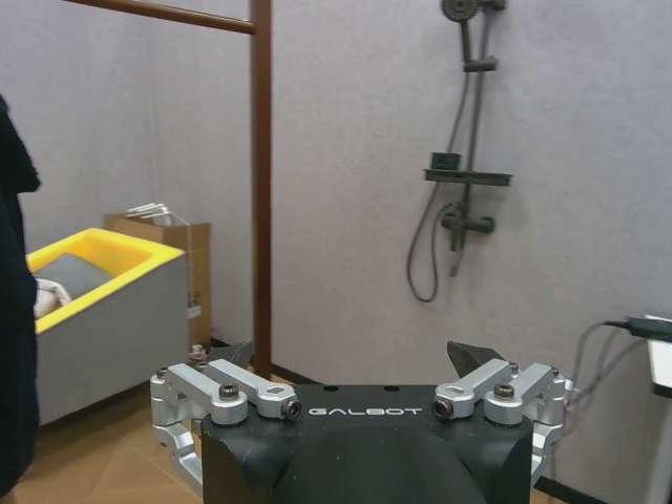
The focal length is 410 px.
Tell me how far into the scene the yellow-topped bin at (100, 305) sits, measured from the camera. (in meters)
1.57 metres.
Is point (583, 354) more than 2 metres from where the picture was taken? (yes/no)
No.
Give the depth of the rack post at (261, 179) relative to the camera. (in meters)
0.90 metres.
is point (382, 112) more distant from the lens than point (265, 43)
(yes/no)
Yes.
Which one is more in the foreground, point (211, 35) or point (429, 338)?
Point (429, 338).
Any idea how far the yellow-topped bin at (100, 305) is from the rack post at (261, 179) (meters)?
1.06 metres.
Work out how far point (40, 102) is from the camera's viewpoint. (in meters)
1.95 metres.
